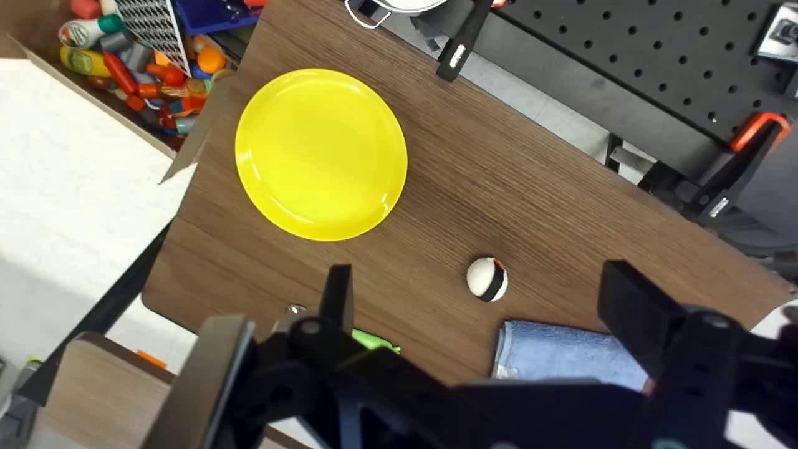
**Question:** Determine whether the yellow plate near (x=320, y=139) is narrower than 300 millimeters.
a) Yes
b) No
**Answer:** a) Yes

**Question:** the white ball near (x=486, y=276) how wide
a) 45 millimeters
b) 27 millimeters
**Answer:** a) 45 millimeters

**Question:** Estimate depth: the white ball near (x=486, y=276).
a) 501 millimeters
b) 940 millimeters
c) 267 millimeters
**Answer:** a) 501 millimeters

**Question:** Estimate depth: the yellow plate near (x=320, y=139).
a) 498 millimeters
b) 818 millimeters
c) 1345 millimeters
d) 303 millimeters
**Answer:** a) 498 millimeters

**Question:** If you stretched a string from the yellow plate near (x=320, y=139) straight to the white ball near (x=486, y=276), how long would it be?
a) 414 millimeters
b) 236 millimeters
**Answer:** b) 236 millimeters

